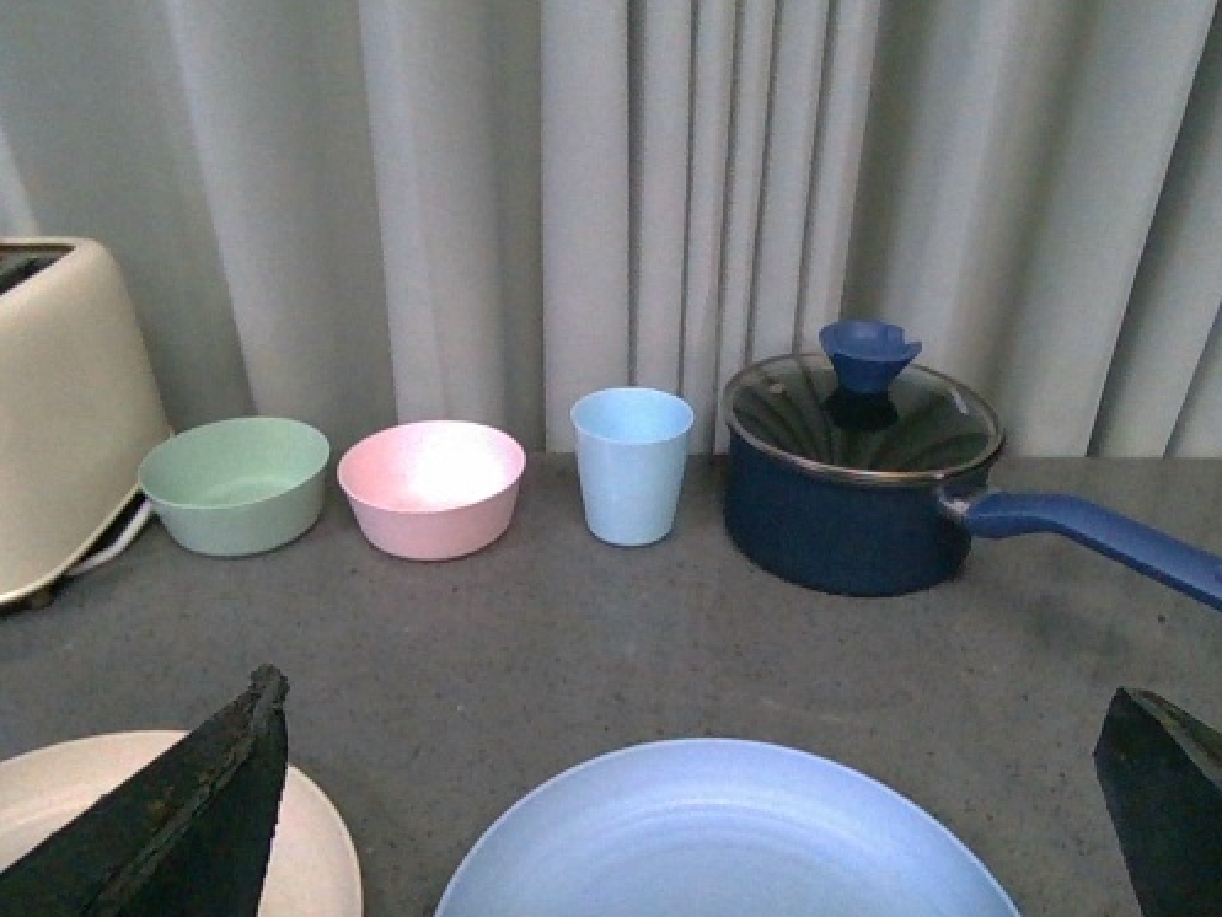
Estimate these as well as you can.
Q1. How far is the dark blue saucepan from me, looking through this camera?
A1. 21.1 inches or so.

Q2. how wide would u say the pink bowl is
A2. My estimate is 4.4 inches.

Q3. Please check if the light blue cup at (645,490)'s width goes beyond 2 inches.
A3. yes

Q4. How long is the light blue cup at (645,490) at its longest point?
A4. My estimate is 4.0 inches.

